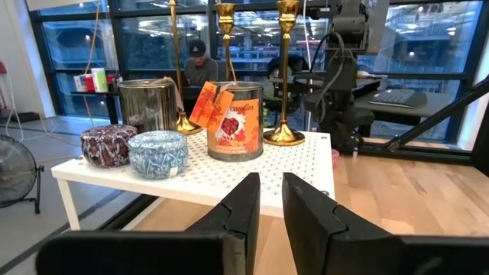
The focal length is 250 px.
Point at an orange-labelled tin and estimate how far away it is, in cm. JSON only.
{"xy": [234, 144], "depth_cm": 30.6}
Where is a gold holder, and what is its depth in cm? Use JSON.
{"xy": [283, 137], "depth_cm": 37.0}
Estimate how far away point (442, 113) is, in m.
0.64
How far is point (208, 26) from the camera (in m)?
3.33
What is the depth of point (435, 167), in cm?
65.8
